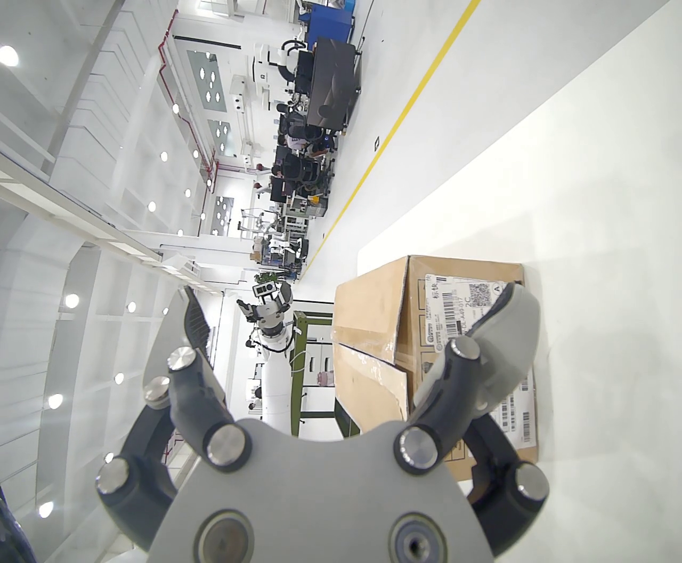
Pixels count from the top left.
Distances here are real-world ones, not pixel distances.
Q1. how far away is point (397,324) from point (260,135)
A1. 7.68m

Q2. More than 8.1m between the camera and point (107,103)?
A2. no

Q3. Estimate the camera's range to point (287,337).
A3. 0.75m

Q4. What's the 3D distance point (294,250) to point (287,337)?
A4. 5.63m

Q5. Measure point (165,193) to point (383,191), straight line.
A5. 6.27m

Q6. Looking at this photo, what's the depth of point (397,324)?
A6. 0.28m

